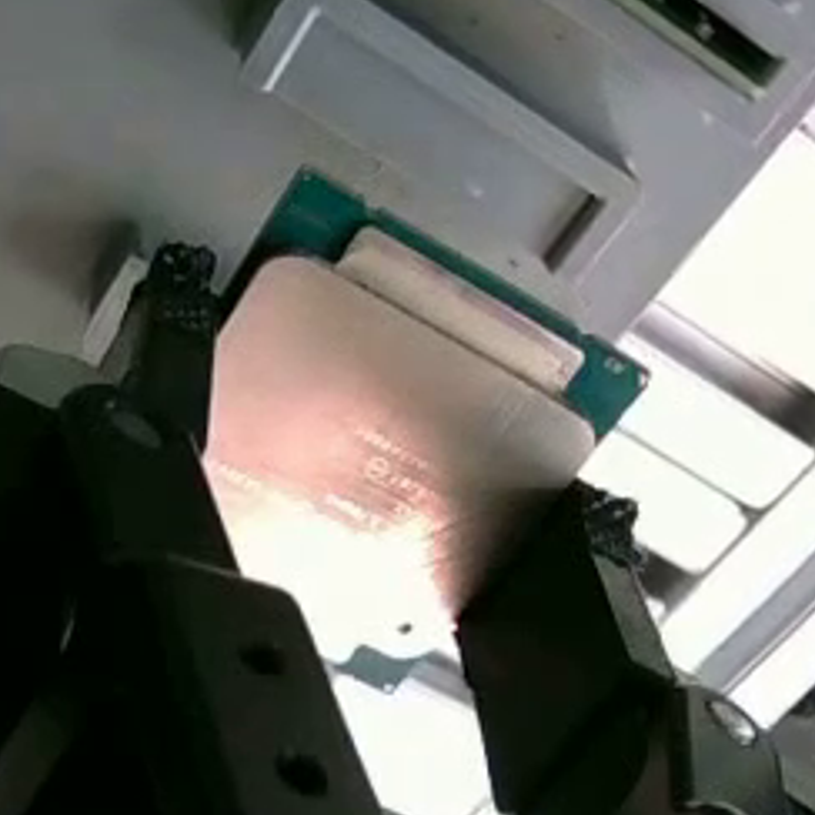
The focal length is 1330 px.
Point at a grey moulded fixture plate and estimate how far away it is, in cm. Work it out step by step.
Pixel: (365, 75)
Edge pixels: (271, 17), (614, 236)
Size in the image = sqrt((614 - 271)**2 + (236 - 17)**2) = 407 px
True size ~ 5.8 cm
Depth = focal length * true size / size in the image = 1330 * 5.8 / 407 = 19.0 cm
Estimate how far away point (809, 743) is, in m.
1.268
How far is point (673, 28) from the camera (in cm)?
16.4
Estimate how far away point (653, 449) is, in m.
0.233
